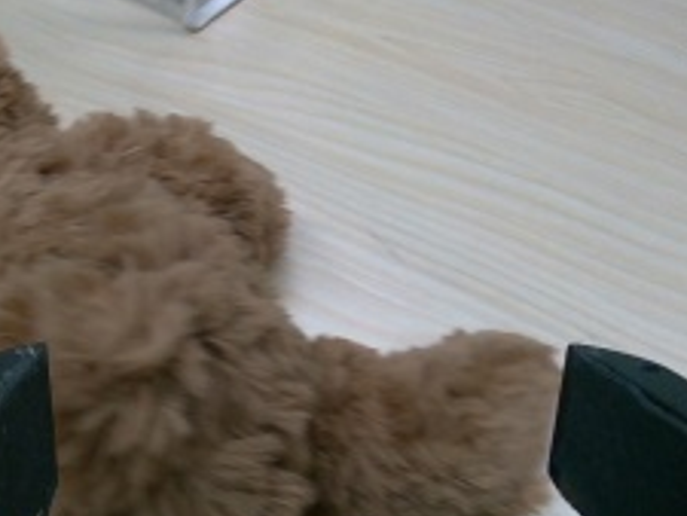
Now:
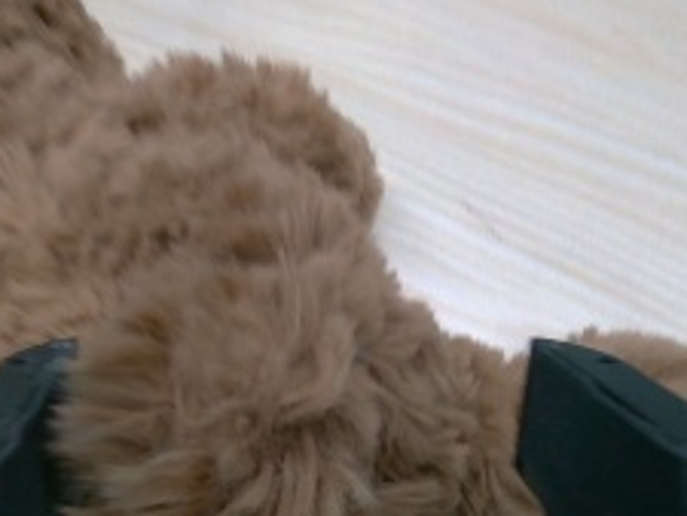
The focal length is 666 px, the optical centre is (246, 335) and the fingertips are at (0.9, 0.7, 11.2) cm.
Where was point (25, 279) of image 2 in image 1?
out of view
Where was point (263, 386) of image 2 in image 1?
[103, 348]
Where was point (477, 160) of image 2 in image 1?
[382, 193]
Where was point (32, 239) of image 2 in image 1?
out of view
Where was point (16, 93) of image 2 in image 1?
out of view
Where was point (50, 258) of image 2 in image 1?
out of view
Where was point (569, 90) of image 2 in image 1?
[463, 131]
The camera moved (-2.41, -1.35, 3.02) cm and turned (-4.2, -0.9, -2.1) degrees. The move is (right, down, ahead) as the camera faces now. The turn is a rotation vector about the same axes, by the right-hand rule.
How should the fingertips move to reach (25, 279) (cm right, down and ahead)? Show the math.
In image 1: out of view, so can't triangulate
Depth by eye ≈ 12.6 cm
Right of the camera = (x - centre x) · depth / focal length = (25 - 246) · 12.6 / 666 = -4.2 cm
Down from the camera = (y - centre y) · depth / focal length = (279 - 335) · 12.6 / 666 = -1.1 cm
From the fingertips = (right, down, depth) - fingertips = (-4.2, -1.1, 12.6) - (0.9, 0.7, 11.2) = (-5.1, -1.8, 1.4) cm
Is that point where the fingertips would close? no
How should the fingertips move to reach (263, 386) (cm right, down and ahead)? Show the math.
In image 1: (103, 348)
Lens distortion: small
Corrected for the turn = (103, 348) rotated by (4.2, 0.9, 2.1) degrees = (114, 294)
Shift in x = 114 - 263 = -149 px
Pixels from centre = 114 - 246 = -132 px
Depth = (focal length · move right - pixels from centre · move ahead) / shift = (666 · (-2.41) - (-132) · 3.02) / (-149) = (-1605.06 - (-398.64)) / (-149) = -1206.42 / (-149) = 8.1 cm
Right of the camera = (x - centre x) · depth / focal length = (263 - 246) · 8.1 / 666 = 0.2 cm
Down from the camera = (y - centre y) · depth / focal length = (386 - 335) · 8.1 / 666 = 0.6 cm
From the fingertips = (right, down, depth) - fingertips = (0.2, 0.6, 8.1) - (0.9, 0.7, 11.2) = (-0.7, -0.1, -3.1) cm
Is that point where the fingertips would close? maybe
